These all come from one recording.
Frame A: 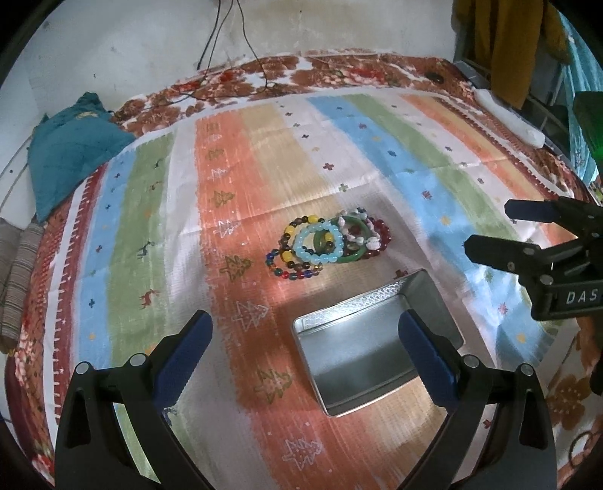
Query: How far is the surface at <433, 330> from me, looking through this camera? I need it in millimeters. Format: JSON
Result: {"answer_mm": 205}
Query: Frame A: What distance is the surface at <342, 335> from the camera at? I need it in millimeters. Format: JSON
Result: {"answer_mm": 237}
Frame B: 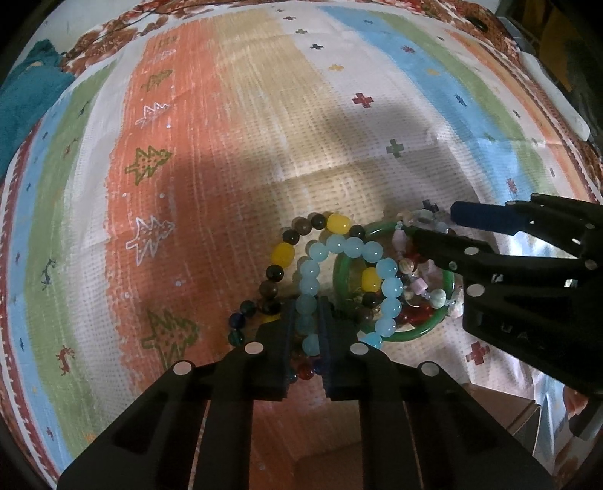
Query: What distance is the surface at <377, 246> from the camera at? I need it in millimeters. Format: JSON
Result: {"answer_mm": 125}
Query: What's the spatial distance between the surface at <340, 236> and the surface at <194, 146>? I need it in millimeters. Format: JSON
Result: {"answer_mm": 129}
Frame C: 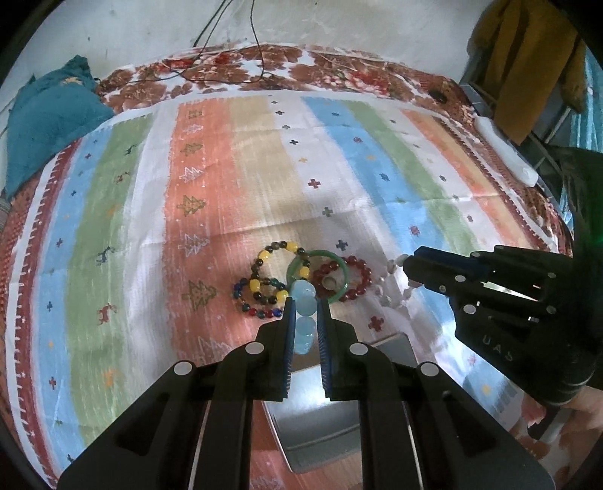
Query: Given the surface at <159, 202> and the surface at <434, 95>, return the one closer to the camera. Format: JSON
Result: {"answer": "surface at <159, 202>"}
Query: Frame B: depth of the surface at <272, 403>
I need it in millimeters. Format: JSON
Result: {"answer_mm": 111}
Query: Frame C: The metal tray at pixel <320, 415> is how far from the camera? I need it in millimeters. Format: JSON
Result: {"answer_mm": 198}
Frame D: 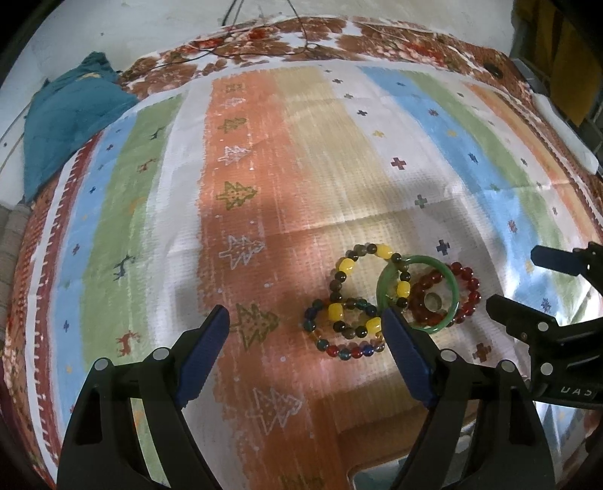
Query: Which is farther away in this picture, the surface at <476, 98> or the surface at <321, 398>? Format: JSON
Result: {"answer": "surface at <476, 98>"}
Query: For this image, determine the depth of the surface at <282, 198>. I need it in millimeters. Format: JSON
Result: {"answer_mm": 230}
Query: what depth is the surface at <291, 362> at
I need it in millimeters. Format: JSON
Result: {"answer_mm": 161}
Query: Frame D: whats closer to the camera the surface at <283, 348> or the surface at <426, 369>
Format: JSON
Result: {"answer": "surface at <426, 369>"}
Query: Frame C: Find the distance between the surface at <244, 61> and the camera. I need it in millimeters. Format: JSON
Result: {"answer_mm": 564}
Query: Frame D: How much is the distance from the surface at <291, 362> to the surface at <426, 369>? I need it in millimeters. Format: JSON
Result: {"answer_mm": 116}
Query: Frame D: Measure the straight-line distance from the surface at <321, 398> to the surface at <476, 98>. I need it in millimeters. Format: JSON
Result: {"answer_mm": 706}
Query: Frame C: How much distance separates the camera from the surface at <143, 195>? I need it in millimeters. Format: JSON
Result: {"answer_mm": 290}
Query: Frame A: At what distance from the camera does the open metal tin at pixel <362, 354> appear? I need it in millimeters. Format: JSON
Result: {"answer_mm": 226}
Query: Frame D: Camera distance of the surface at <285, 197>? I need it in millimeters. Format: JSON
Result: {"answer_mm": 231}
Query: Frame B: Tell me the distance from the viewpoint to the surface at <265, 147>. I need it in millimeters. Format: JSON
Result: {"answer_mm": 155}
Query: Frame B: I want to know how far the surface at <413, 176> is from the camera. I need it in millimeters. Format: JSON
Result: {"answer_mm": 155}
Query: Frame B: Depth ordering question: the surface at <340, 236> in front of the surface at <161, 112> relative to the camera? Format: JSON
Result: {"answer": true}
